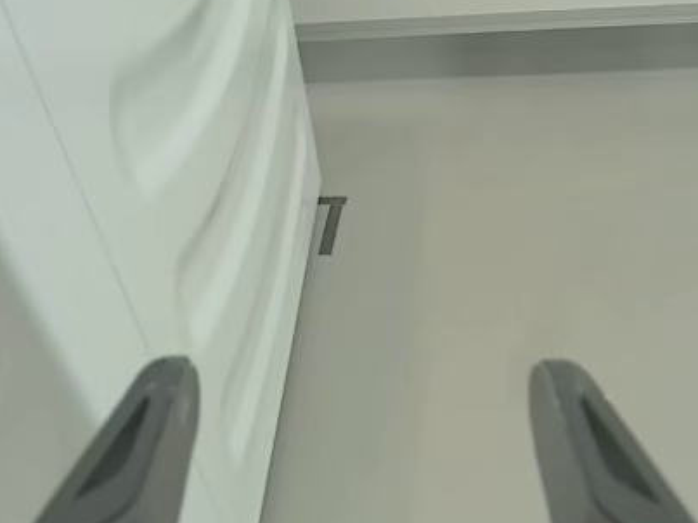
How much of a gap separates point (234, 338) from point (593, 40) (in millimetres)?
681

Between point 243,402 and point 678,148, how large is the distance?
52.9 centimetres

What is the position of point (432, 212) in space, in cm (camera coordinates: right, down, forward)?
(7.5, -4.6, 81.1)

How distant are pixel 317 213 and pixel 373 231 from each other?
0.208ft

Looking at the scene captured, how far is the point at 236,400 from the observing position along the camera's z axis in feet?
1.68

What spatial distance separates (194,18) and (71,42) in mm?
162

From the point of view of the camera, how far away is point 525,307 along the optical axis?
699mm

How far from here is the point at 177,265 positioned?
42.7 centimetres

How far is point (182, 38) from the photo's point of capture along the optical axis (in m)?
0.46

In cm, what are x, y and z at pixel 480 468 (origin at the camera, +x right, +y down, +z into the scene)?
(9.0, 14.3, 57.8)

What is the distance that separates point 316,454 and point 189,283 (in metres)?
0.21

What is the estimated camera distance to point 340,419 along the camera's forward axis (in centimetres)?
62.8

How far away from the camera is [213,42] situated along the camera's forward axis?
0.52m

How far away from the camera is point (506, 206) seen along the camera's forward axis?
0.81 metres

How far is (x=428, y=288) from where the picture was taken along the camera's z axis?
0.73 m

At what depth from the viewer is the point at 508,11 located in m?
0.90

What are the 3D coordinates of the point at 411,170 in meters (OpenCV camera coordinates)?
(0.059, -0.091, 0.870)

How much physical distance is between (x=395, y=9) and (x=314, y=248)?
0.28m
